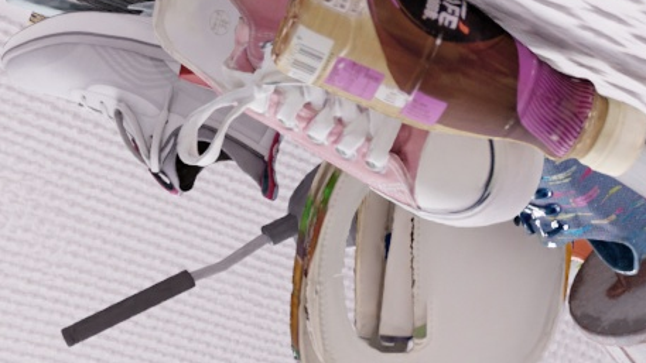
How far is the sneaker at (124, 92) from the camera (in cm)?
98.2
